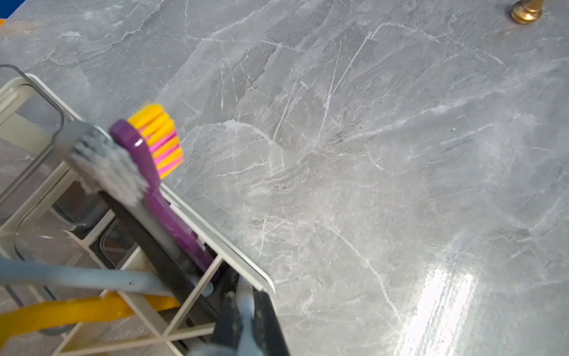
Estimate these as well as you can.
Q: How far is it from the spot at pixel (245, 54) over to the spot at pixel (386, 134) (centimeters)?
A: About 16.4 centimeters apart.
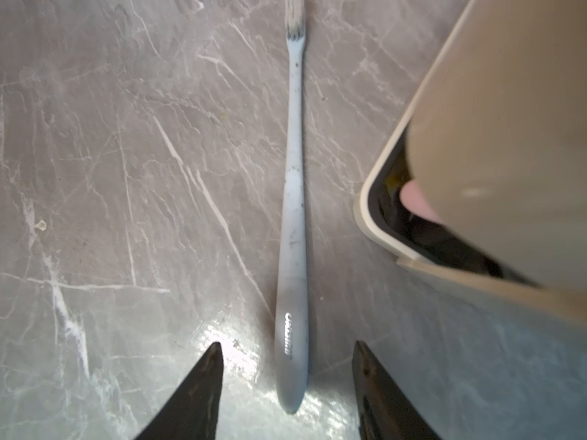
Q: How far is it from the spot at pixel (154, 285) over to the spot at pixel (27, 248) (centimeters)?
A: About 8.7 centimeters apart.
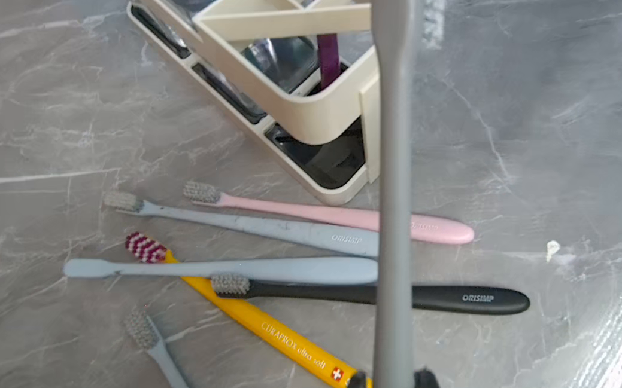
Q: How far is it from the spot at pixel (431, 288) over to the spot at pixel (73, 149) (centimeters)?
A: About 26.1 centimeters apart.
